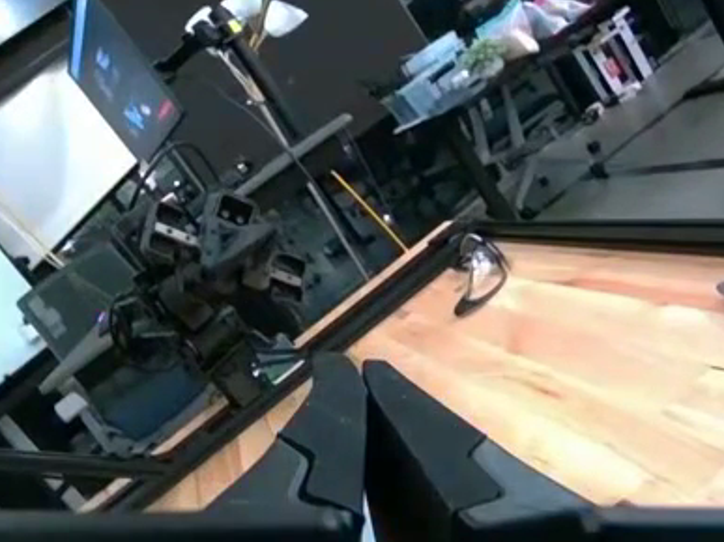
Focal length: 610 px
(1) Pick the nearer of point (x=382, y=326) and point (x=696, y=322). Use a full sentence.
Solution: The nearer to the camera, of point (x=382, y=326) and point (x=696, y=322), is point (x=696, y=322).
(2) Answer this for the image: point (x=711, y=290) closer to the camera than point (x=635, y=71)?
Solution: yes
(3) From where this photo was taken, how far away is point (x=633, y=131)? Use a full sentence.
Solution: Point (x=633, y=131) is at a depth of 3.20 m.
